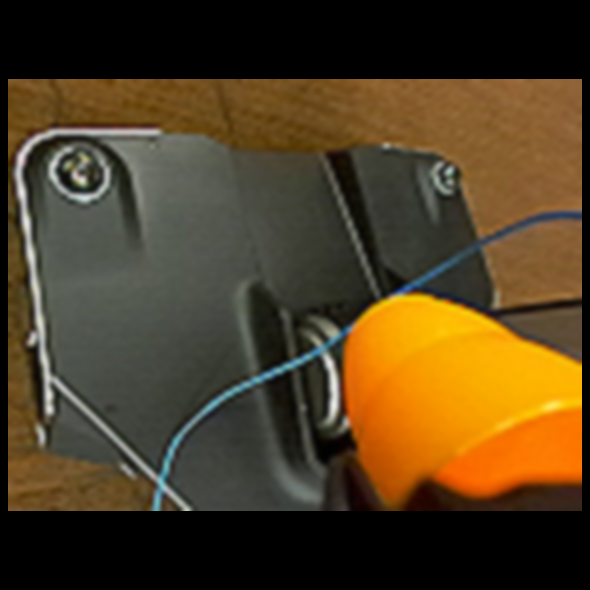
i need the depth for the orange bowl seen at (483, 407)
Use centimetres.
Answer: around 12.6cm
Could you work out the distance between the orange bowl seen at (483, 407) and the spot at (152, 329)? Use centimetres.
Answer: around 34.8cm
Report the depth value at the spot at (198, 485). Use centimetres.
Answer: around 38.5cm
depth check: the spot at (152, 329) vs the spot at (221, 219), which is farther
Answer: the spot at (221, 219)
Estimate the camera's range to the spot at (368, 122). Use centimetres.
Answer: around 75.9cm
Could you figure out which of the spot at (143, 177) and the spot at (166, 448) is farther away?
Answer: the spot at (143, 177)
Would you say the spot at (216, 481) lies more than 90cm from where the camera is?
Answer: no
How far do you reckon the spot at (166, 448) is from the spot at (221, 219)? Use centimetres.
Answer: around 25.0cm
